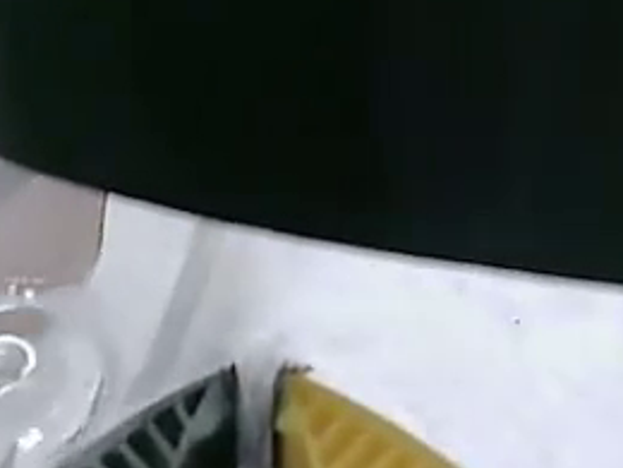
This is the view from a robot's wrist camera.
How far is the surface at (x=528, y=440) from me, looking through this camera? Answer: Depth: 27.6cm.
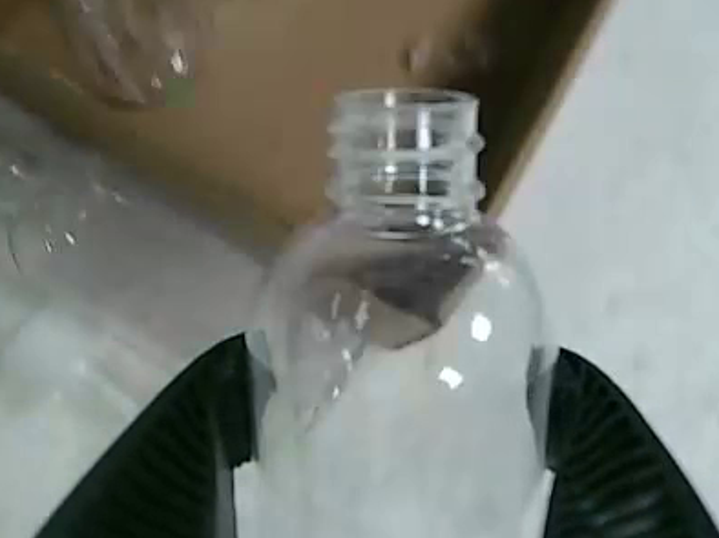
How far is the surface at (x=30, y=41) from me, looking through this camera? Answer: Depth: 26.5cm.
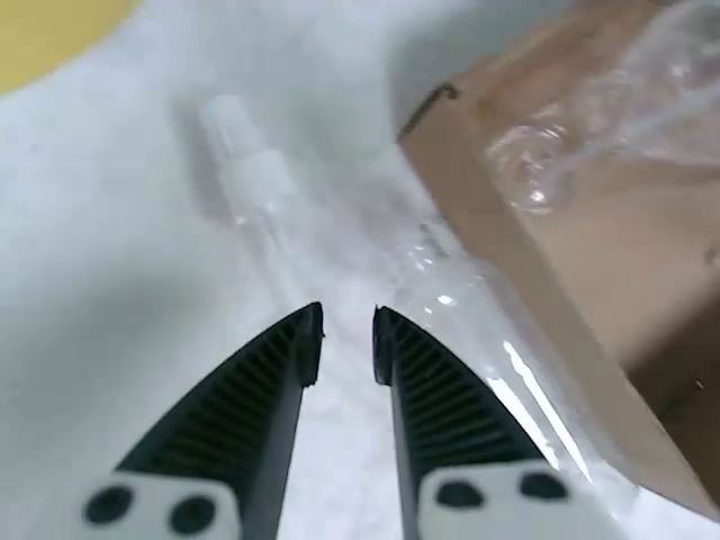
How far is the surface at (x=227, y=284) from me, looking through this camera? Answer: Depth: 18.2cm.
